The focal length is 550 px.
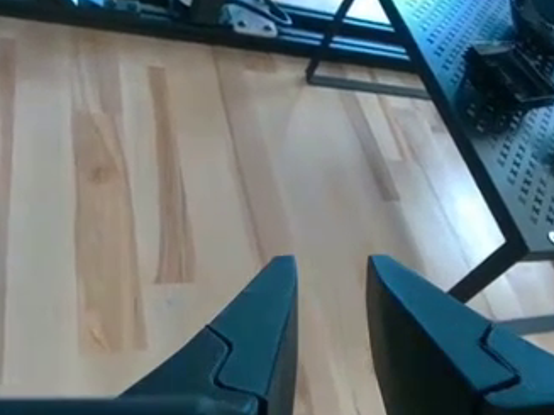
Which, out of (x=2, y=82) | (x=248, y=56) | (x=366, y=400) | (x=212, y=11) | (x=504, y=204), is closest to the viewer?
(x=504, y=204)

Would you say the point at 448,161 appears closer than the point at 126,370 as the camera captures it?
No

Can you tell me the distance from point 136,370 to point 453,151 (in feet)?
1.426

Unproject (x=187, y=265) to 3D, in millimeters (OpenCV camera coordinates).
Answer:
(-68, 43, 422)

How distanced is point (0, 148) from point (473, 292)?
0.364m

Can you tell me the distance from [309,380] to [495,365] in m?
0.354

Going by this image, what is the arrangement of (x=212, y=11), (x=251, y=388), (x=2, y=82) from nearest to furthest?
(x=251, y=388)
(x=2, y=82)
(x=212, y=11)

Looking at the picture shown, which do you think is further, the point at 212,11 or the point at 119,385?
the point at 212,11

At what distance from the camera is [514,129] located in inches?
16.18

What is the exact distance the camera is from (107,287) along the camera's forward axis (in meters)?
0.389

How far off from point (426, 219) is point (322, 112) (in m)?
0.157

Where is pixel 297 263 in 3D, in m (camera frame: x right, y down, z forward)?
(0.017, 0.046, 0.460)

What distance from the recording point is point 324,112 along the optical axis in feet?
1.931

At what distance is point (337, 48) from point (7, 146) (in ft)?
1.238

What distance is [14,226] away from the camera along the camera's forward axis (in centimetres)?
39.1

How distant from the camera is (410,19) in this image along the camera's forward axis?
1.500 feet

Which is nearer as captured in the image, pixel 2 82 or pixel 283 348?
pixel 283 348

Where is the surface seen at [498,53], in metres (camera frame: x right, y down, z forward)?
(0.175, -0.122, 0.425)

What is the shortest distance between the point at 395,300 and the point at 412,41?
396 millimetres

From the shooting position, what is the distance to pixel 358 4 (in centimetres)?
71.3

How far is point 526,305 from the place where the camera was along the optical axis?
52.3 cm

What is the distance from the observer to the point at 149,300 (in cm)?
39.5

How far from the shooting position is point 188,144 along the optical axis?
495 millimetres
